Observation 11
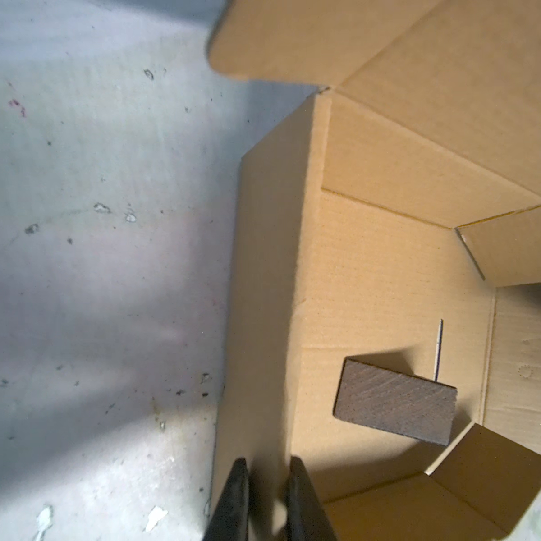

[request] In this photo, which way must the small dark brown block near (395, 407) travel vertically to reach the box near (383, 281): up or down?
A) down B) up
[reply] B
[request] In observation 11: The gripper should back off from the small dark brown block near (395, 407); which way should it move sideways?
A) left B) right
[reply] A
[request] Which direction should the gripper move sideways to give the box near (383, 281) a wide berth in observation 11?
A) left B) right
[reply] A
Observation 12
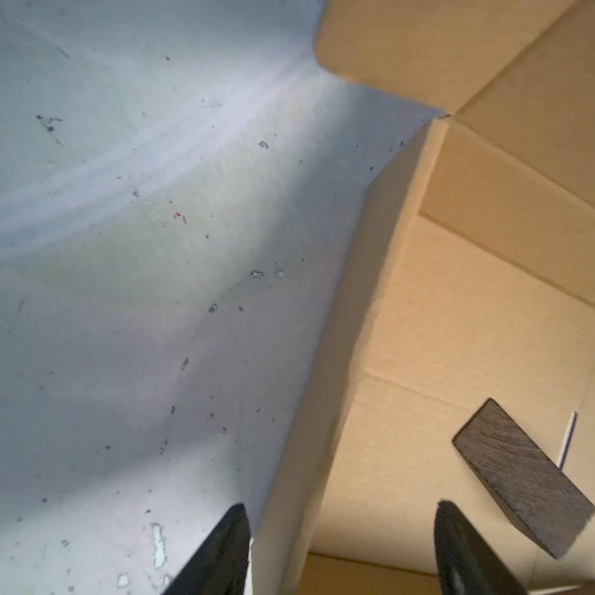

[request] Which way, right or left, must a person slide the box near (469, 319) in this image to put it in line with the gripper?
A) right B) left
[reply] B
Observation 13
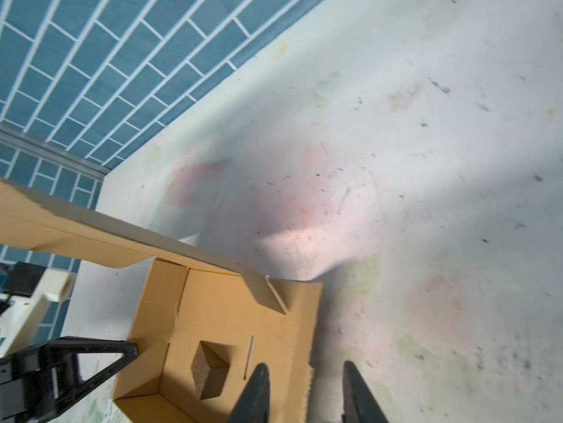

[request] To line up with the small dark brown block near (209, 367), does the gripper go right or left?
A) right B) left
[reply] B
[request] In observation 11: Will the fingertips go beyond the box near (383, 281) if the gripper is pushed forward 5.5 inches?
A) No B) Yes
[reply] B
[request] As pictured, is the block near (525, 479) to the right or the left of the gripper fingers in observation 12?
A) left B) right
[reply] B
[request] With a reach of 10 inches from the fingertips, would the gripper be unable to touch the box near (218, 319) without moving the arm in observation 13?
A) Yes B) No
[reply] B
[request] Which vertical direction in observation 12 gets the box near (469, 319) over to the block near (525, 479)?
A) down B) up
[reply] A
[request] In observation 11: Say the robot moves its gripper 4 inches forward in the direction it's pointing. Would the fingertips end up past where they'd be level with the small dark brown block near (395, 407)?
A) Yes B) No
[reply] A
